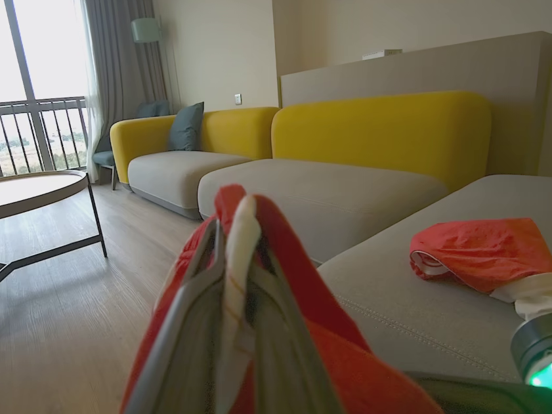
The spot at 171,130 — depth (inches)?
About 106.7 in.
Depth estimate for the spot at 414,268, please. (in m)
About 0.591 m.
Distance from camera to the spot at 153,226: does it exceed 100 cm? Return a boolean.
True
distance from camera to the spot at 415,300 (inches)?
About 21.8 in.
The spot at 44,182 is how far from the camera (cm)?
About 126.2 cm.
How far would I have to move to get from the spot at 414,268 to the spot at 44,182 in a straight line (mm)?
About 1412 mm.
